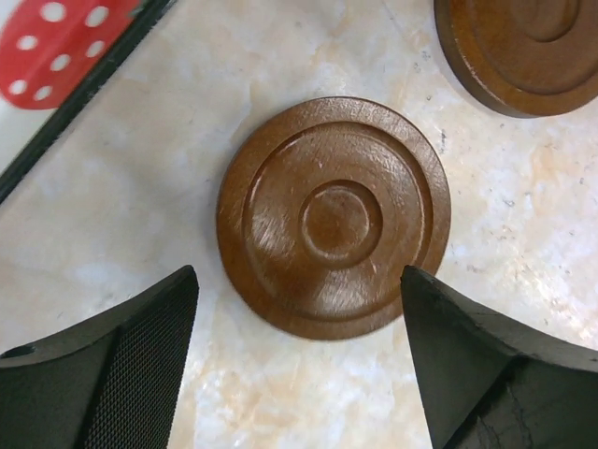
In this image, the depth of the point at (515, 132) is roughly 20.5 cm.
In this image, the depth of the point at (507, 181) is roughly 20.8 cm.
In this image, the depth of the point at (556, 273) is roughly 22.5 cm.
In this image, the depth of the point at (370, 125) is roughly 17.7 cm.
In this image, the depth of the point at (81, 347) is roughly 7.5 cm.
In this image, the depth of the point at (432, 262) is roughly 19.3 cm.
